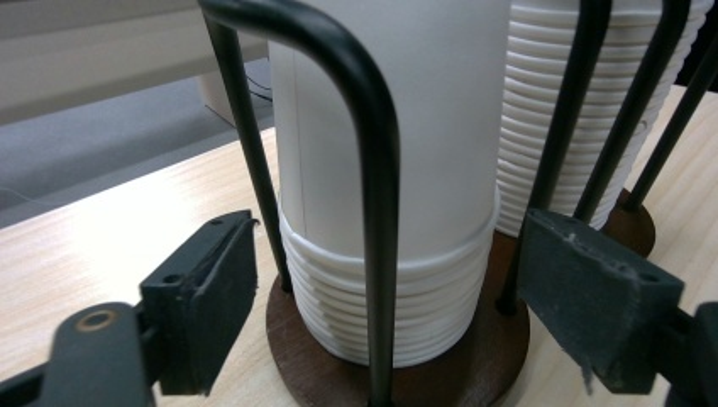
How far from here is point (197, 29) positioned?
4.181ft

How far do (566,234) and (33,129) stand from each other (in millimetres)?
2287

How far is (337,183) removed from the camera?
9.1 centimetres

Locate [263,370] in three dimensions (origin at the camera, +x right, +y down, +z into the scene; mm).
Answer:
(-38, 65, 144)

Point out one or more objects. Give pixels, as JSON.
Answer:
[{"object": "wire holder", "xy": [373, 170]}]

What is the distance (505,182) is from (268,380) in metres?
0.130

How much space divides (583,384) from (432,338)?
0.207 ft

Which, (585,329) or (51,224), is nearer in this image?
(585,329)

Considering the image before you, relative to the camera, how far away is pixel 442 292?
0.108m

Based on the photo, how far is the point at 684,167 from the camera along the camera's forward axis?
0.784 ft

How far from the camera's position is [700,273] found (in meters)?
0.171

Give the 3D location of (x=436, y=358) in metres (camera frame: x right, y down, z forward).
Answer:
(0.028, 0.055, 0.131)

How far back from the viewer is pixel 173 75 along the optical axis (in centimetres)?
129.5

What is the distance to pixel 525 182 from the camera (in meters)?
0.158

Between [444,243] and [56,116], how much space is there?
233.9 cm

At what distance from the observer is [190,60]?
1307 millimetres

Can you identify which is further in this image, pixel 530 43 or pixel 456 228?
pixel 530 43

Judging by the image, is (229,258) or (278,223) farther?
(278,223)
